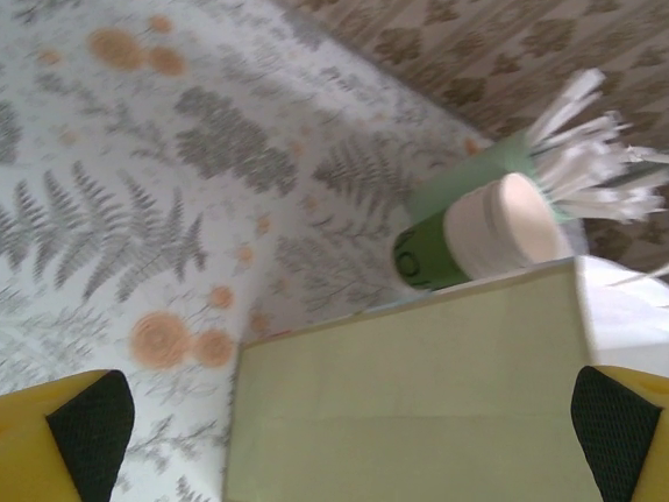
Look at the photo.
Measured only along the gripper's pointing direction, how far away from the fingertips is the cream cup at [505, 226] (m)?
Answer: 0.265 m
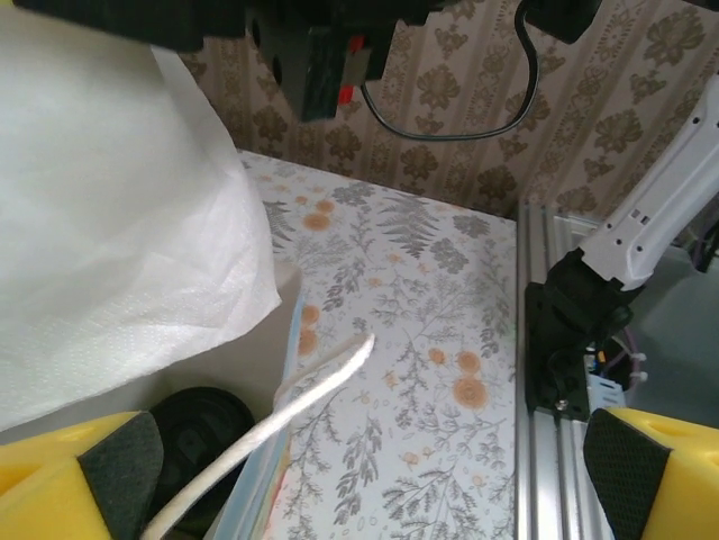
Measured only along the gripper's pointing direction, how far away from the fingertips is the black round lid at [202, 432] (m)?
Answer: 0.152 m
